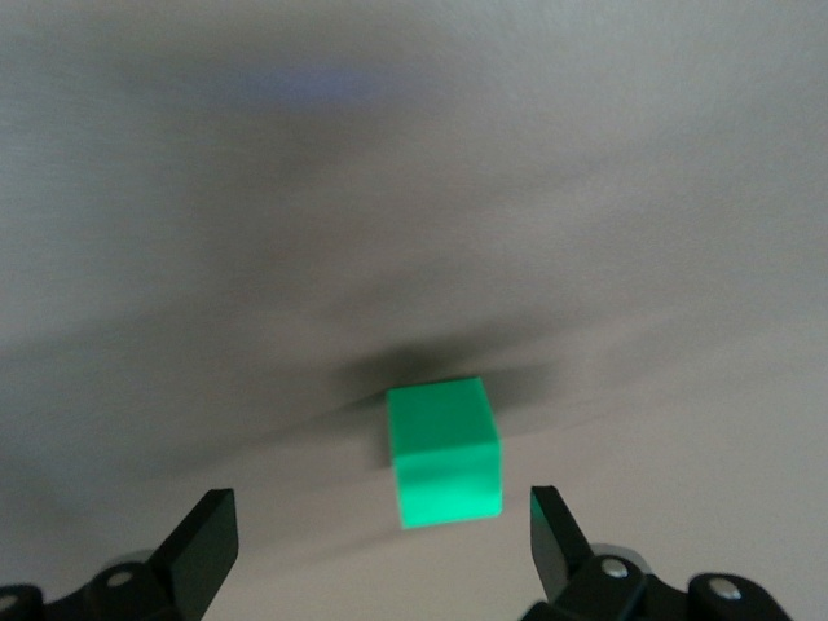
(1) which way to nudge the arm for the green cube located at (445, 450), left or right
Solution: right
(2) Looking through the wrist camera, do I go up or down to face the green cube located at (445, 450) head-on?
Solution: up
